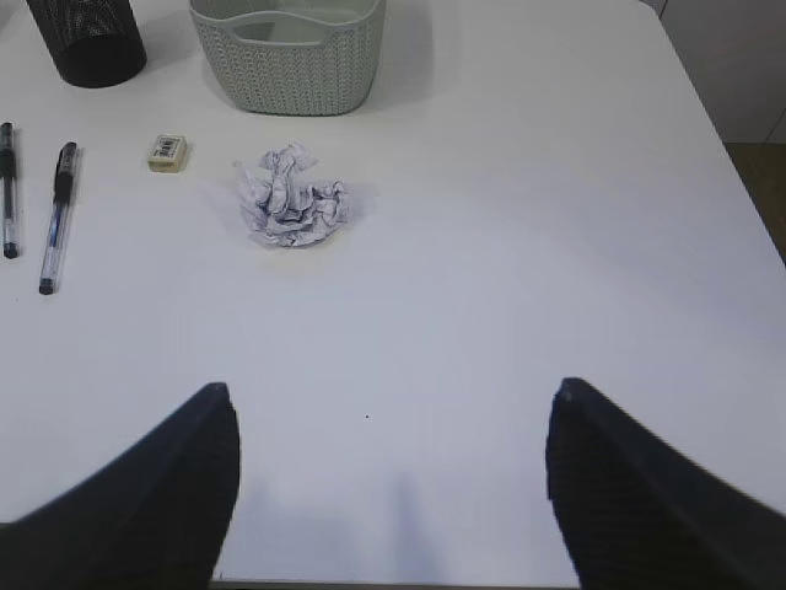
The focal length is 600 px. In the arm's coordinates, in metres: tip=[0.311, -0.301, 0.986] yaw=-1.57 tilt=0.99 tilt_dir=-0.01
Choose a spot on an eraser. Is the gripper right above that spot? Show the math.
Eraser: pixel (167, 156)
Spot straight below the gripper: (374, 556)
Error right in the picture ≈ -0.163 m
Error up in the picture ≈ 0.290 m
Picture right, in the arm's axes = (cos(yaw), sin(yaw)) = (cos(-1.57), sin(-1.57)) = (0.001, -1.000)
Picture up, in the arm's axes = (-sin(yaw), cos(yaw)) = (1.000, 0.001)
Move = error right × picture right + error up × picture up = -0.163 × (0.001, -1.000) + 0.290 × (1.000, 0.001) = (0.290, 0.163) m
Goal = tip + move = (0.311, -0.301) + (0.290, 0.163) = (0.601, -0.138) m
Distance to move = √(0.290² + 0.163²) = 0.333 m
Lined up (within 0.02 m)? 0.333 ≥ 0.02, so no
